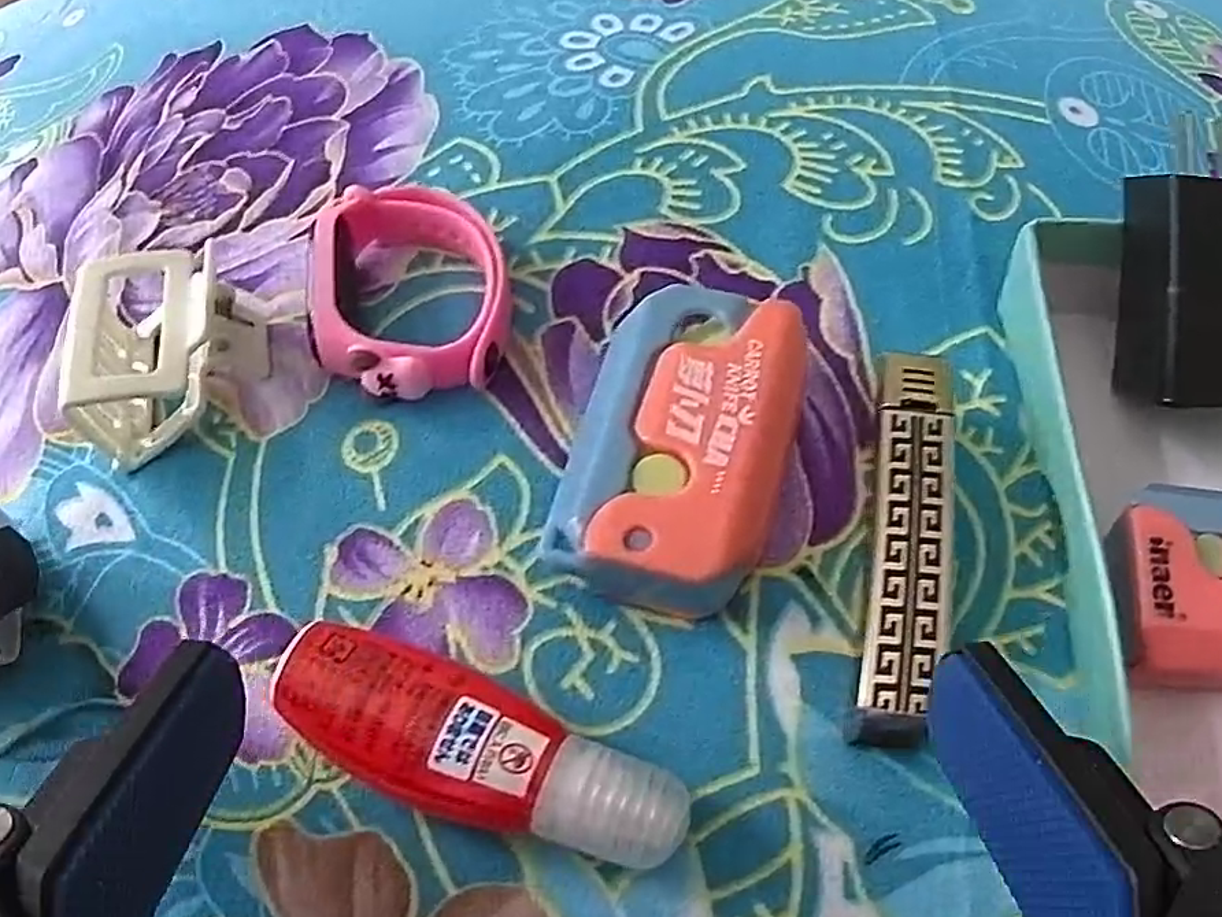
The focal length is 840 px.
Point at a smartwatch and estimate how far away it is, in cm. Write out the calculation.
Location: (359, 221)
Edge pixels: (310, 292), (508, 292)
Apparent span = 508 − 310 = 198 px
Physical span ≈ 4.8 cm
Depth = focal length × physical span / apparent span = 840 × 4.8 / 198 = 20.4 cm
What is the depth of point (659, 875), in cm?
13.1
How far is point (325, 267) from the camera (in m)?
0.198
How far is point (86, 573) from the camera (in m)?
0.175
